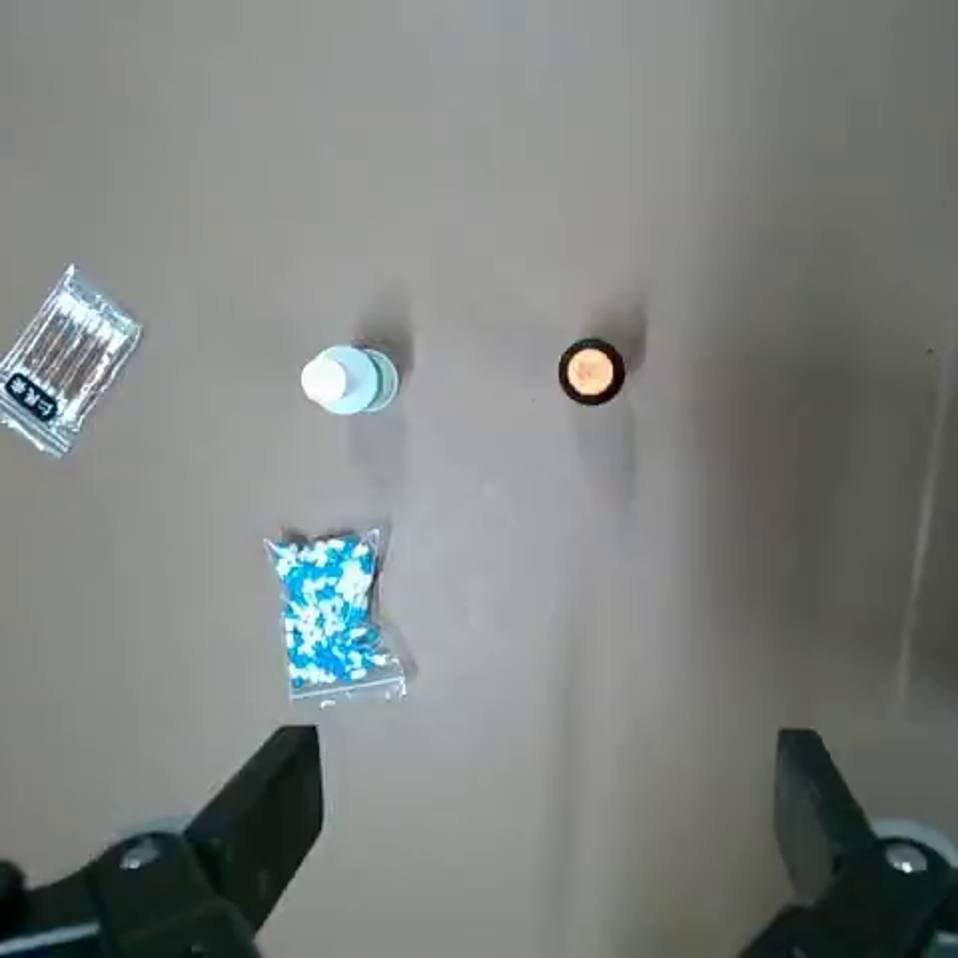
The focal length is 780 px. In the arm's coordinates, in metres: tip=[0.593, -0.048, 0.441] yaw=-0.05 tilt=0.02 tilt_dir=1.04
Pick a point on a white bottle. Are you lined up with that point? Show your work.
White bottle: pixel (354, 380)
Spot straight below the gripper: (588, 492)
Offset right in the image ≈ -0.153 m
Offset up in the image ≈ 0.084 m
Image right, in the arm's axes = (cos(yaw), sin(yaw)) = (cos(-0.05), sin(-0.05)) = (0.999, -0.050)
Image up, in the arm's axes = (-sin(yaw), cos(yaw)) = (0.050, 0.999)
Move = offset right * image right + offset up * image up = -0.153 * (0.999, -0.050) + 0.084 * (0.050, 0.999) = (-0.149, 0.092) m
Target = tip + move = (0.593, -0.048) + (-0.149, 0.092) = (0.444, 0.044) m
Length of the move = sqrt((-0.149)^2 + 0.092^2) = 0.175 m
Lined up (within 0.02 m)? 0.175 >= 0.02, so no
